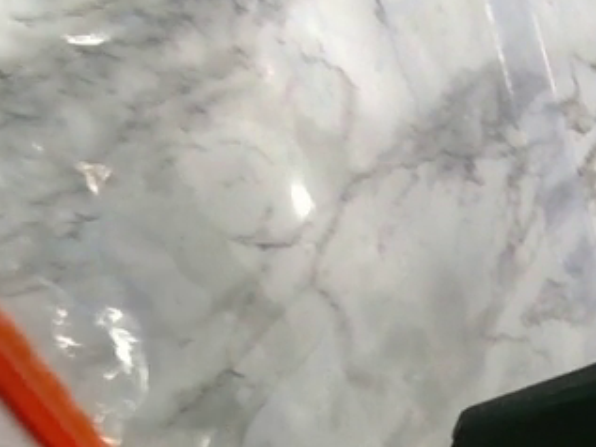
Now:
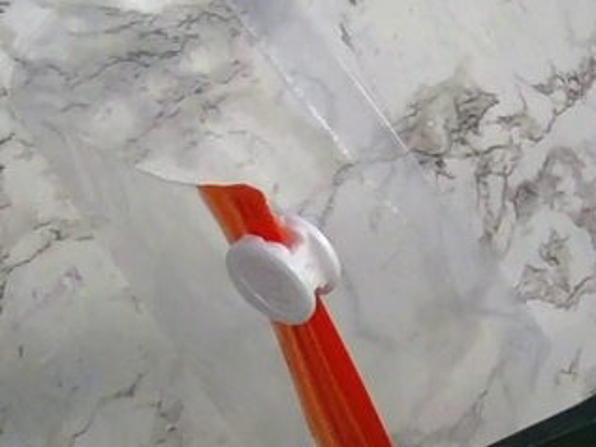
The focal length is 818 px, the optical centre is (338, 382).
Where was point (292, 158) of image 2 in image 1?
[294, 171]
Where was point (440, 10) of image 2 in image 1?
out of view
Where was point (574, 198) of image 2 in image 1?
out of view
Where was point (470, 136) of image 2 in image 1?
[510, 130]
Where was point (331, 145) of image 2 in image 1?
[345, 152]
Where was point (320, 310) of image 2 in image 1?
moved
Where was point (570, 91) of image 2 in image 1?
out of view
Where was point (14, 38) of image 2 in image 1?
out of view
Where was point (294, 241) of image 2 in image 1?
moved
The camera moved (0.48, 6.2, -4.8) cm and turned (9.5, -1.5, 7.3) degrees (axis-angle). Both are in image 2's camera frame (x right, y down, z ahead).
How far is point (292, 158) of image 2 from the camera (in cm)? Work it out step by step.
In image 1: (294, 171)
Lens distortion: small
With the camera's turn undone = (294, 171) rotated by (-9.5, 1.5, -7.3) degrees = (299, 316)
Shift in y = 316 - 158 = 158 px
Pixels from centre = 316 - 382 = -66 px
Depth = (focal length * move down - pixels from centre * move ahead) / shift = (818 * 6.2 - (-66) * (-4.8)) / 158 = (5071.6 - 316.8) / 158 = 4754.8 / 158 = 30.1 cm
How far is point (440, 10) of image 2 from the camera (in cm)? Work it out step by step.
In image 1: out of view, so can't triangulate
Depth by eye ≈ 37.5 cm
